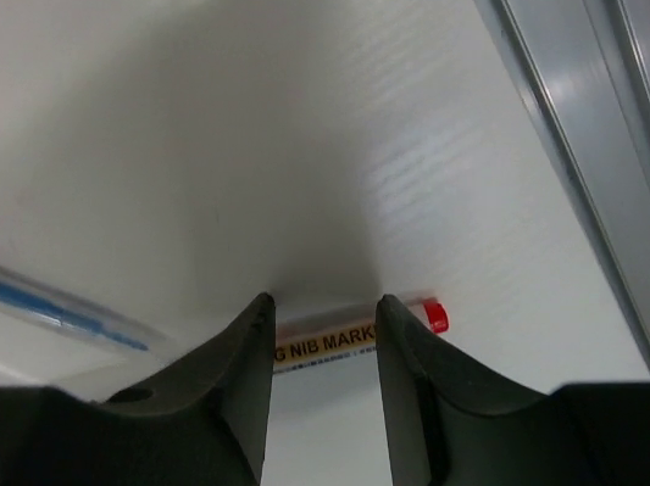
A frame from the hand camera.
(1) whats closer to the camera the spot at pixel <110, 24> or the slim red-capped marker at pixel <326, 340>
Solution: spot at pixel <110, 24>
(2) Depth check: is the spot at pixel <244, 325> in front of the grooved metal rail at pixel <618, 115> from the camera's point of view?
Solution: Yes.
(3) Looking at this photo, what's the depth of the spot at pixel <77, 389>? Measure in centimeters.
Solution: 15.7
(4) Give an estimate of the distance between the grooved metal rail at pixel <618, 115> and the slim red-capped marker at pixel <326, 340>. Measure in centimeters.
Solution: 11.3
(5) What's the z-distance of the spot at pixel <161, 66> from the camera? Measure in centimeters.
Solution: 11.4
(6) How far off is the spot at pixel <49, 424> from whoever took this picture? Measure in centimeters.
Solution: 3.6
